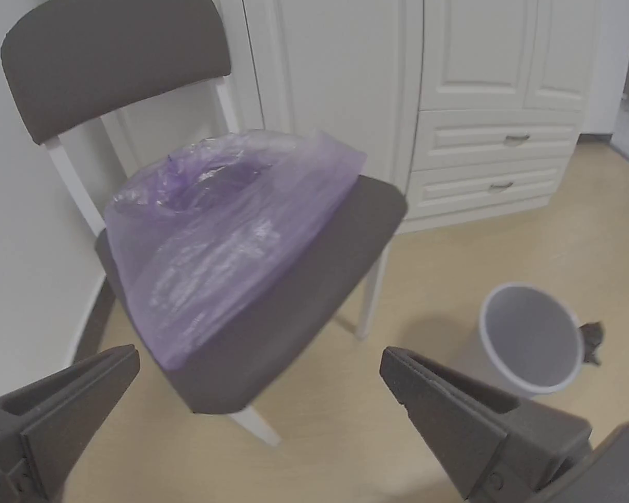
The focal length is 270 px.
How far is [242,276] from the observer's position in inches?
8.61

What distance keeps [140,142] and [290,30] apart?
445 millimetres

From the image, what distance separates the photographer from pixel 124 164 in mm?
561

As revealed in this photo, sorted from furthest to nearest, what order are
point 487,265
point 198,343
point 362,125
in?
point 487,265, point 362,125, point 198,343

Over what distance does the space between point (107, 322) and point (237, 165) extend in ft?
2.337

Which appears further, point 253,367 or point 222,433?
point 222,433

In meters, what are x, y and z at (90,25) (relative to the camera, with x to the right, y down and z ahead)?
(-0.301, -0.317, 0.207)

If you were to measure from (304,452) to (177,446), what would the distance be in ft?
0.938

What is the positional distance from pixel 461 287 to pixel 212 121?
83.0 cm

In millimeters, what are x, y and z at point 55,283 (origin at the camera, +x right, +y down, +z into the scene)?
(-661, 107, 497)

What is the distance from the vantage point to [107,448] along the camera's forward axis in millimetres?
452

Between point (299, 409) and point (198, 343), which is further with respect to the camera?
point (299, 409)

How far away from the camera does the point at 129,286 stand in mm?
206

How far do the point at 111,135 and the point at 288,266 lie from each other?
0.594 m

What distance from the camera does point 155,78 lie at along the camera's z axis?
0.324 m

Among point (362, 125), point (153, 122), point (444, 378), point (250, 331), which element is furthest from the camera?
point (362, 125)

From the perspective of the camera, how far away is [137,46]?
0.277 m

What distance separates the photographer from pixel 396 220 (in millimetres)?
361

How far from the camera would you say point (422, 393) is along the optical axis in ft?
0.258

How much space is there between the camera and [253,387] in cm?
20.8

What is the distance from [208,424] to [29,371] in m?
0.436

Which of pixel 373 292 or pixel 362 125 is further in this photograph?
pixel 362 125

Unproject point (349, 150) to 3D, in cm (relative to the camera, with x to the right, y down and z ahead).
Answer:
(6.1, -16.0, 41.7)
